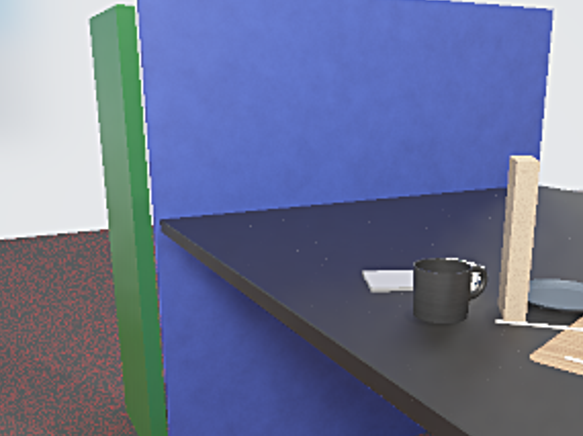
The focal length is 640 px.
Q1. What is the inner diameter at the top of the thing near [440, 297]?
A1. 7 cm

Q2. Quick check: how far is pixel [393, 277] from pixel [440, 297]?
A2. 19 cm

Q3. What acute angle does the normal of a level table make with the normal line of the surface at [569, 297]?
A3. 1°

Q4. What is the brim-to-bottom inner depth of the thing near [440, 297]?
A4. 6 cm

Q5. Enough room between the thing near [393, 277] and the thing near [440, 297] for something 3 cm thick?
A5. yes

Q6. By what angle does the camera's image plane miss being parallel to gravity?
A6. 11°

